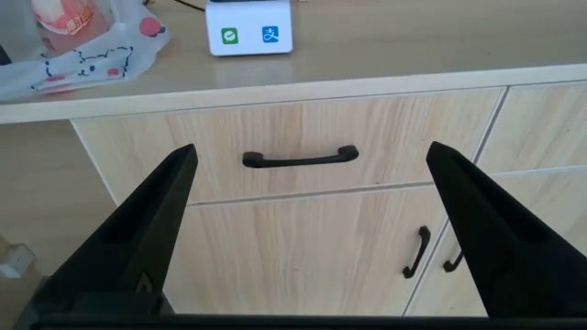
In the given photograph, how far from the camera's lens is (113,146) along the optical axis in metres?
0.311

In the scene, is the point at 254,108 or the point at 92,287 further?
the point at 254,108

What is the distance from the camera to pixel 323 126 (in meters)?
0.337

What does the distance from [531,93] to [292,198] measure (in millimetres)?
320

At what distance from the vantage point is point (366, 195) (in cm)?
43.2

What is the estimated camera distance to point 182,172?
0.351 ft

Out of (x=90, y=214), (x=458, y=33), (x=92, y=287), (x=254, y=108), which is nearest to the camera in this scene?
(x=92, y=287)

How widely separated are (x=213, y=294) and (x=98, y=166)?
12.01 inches

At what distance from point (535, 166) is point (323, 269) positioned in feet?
1.221

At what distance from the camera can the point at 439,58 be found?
351 mm

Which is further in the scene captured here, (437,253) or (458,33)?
(437,253)

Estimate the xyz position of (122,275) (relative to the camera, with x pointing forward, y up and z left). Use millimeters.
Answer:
(65, -24, 37)

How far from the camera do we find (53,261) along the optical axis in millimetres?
1075

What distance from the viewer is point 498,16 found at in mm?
491

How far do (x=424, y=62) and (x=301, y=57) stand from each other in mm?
141

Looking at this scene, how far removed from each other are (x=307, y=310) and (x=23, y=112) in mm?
560

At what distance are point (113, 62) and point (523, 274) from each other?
358mm

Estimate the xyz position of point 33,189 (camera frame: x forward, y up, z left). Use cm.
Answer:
(85.4, -6.4, 74.1)

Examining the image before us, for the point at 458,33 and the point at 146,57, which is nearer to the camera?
the point at 146,57

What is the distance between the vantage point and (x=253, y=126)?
1.056 ft

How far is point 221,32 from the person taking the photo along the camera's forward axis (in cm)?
33.6

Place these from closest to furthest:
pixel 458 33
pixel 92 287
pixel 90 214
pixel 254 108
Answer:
1. pixel 92 287
2. pixel 254 108
3. pixel 458 33
4. pixel 90 214

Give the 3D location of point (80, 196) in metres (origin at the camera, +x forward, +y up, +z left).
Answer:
(0.896, -0.090, 0.637)
